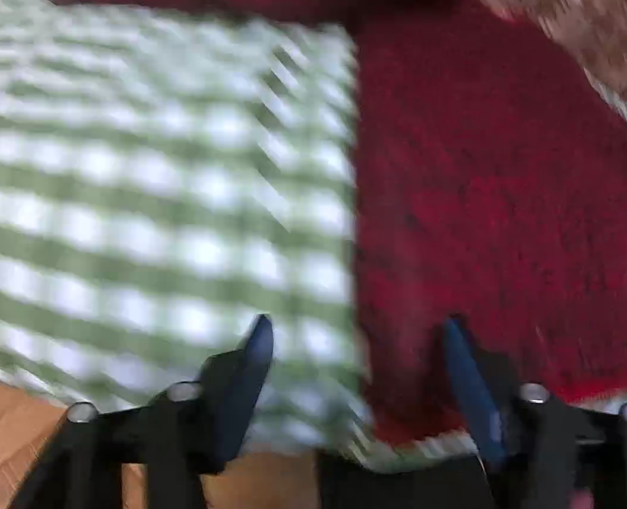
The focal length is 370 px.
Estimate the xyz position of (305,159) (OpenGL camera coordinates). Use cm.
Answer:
(-0.4, 4.2, -15.9)

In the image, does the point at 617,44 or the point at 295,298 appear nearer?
the point at 295,298

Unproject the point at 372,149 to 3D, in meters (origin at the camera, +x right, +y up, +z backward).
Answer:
(0.029, 0.053, -0.177)

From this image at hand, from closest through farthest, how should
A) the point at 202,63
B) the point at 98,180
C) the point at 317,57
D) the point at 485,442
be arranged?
the point at 485,442 < the point at 98,180 < the point at 202,63 < the point at 317,57

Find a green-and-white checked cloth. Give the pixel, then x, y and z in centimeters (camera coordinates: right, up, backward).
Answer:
[107,203], at (-8.2, 1.9, -12.8)

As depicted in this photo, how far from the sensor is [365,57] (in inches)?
8.70

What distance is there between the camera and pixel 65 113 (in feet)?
0.43

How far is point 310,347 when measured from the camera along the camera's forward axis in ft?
0.46

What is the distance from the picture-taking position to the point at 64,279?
0.12m

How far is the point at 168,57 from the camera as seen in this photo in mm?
163

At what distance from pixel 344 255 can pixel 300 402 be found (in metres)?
0.06

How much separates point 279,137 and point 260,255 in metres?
0.06

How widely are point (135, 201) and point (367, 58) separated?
17.7 cm

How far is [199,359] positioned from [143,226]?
0.05m

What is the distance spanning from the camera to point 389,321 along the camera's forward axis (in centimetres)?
14.4

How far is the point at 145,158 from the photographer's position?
0.449 feet

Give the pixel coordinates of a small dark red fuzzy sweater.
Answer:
(493,190)

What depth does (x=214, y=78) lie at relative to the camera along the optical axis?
0.15 metres

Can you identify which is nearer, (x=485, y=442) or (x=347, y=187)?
(x=485, y=442)
